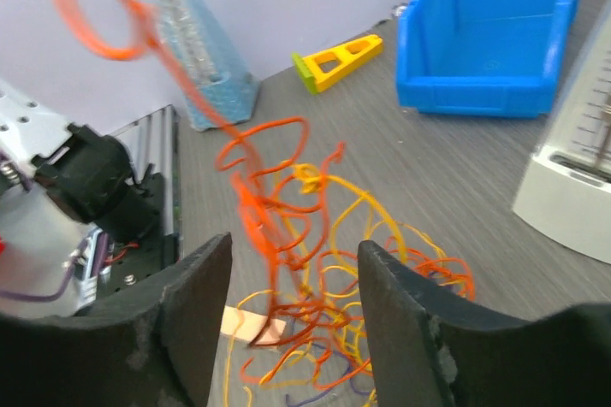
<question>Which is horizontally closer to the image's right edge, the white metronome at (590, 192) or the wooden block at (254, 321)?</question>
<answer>The white metronome</answer>
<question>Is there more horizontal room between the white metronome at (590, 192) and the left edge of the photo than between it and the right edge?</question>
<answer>Yes</answer>
